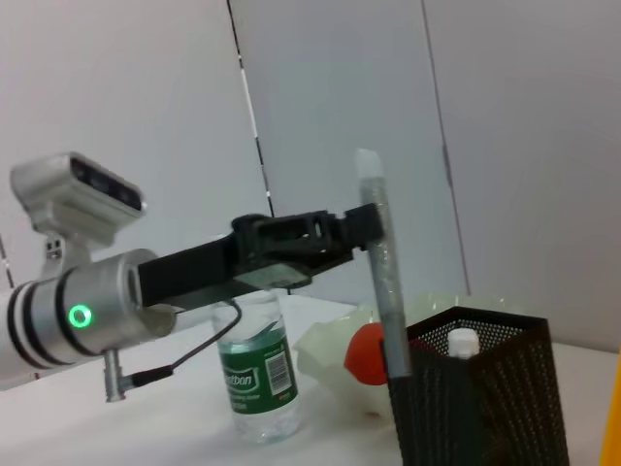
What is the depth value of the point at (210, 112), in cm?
About 96 cm.

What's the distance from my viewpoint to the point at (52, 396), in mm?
About 728 mm.

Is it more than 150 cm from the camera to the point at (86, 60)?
No.

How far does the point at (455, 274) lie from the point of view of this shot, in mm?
About 697 mm.

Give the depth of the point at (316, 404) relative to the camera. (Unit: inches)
About 22 in.

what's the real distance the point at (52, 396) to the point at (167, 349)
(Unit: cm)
About 16 cm.

